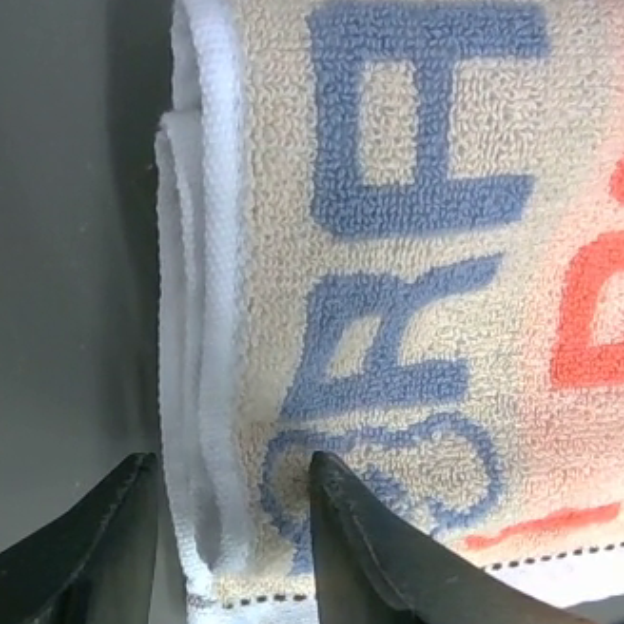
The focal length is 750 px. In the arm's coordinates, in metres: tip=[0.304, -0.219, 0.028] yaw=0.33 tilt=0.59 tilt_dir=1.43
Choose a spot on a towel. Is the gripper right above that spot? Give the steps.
Towel: pixel (493, 223)
Going straight down, the gripper lands at: (231, 471)
Error right in the image ≈ 0.042 m
Error up in the image ≈ 0.049 m
Image right, in the arm's axes = (cos(yaw), sin(yaw)) = (cos(0.33), sin(0.33)) = (0.946, 0.324)
Image up, in the arm's axes = (-sin(yaw), cos(yaw)) = (-0.324, 0.946)
Move = error right · image right + error up · image up = 0.042 · (0.946, 0.324) + 0.049 · (-0.324, 0.946) = (0.024, 0.060) m
Target = tip + move = (0.304, -0.219) + (0.024, 0.060) = (0.328, -0.159) m
Distance to move = √(0.024² + 0.060²) = 0.065 m
Lined up (within 0.02 m)? 0.065 ≥ 0.02, so no
